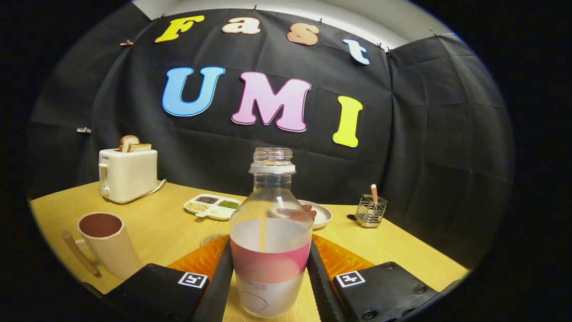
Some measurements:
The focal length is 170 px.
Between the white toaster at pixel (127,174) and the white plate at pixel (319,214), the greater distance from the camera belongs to the white plate.
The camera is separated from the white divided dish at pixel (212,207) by 0.370 m.
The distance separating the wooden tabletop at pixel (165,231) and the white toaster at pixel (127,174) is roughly 0.230 m.
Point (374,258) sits 0.258 m from the camera.
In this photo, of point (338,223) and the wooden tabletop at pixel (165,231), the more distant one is point (338,223).
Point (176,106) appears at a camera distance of 0.625 m.
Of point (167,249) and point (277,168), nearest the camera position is point (277,168).
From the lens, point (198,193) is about 0.476 m away.
